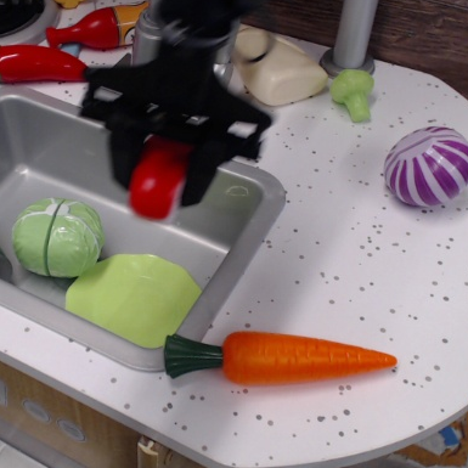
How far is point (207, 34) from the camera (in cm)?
33.5
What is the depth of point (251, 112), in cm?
38.0
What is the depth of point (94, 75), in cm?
38.1
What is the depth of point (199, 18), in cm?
33.2
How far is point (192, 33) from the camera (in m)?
0.339
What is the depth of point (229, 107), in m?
0.380
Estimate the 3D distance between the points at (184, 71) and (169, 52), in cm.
1.2
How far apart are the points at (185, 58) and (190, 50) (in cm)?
1.4
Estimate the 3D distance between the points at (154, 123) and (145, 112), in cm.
0.9
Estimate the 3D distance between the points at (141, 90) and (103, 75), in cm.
2.1
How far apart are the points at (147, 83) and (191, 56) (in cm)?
4.0
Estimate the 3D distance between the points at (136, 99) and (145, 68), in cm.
2.4
